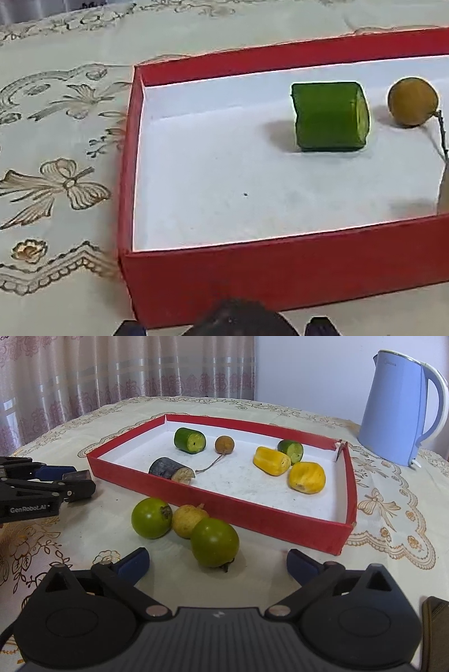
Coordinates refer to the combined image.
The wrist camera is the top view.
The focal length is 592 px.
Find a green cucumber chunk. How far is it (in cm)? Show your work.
Position in the image: (327, 116)
Endpoints: (330, 82), (332, 152)
Size in pixels = sqrt((332 - 330)**2 + (152 - 82)**2) = 70 px
Real size ~ 3.4 cm
Depth = focal length * real size / size in pixels = 592 * 3.4 / 70 = 28.8 cm
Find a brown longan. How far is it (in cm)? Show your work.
Position in the image: (413, 101)
Endpoints: (400, 80), (424, 124)
Size in pixels = sqrt((424 - 400)**2 + (124 - 80)**2) = 50 px
Real size ~ 2.7 cm
Depth = focal length * real size / size in pixels = 592 * 2.7 / 50 = 32.0 cm
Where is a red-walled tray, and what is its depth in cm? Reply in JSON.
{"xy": [428, 248], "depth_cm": 19.1}
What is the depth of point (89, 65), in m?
0.467
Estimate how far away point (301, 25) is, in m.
0.498
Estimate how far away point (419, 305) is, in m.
0.196
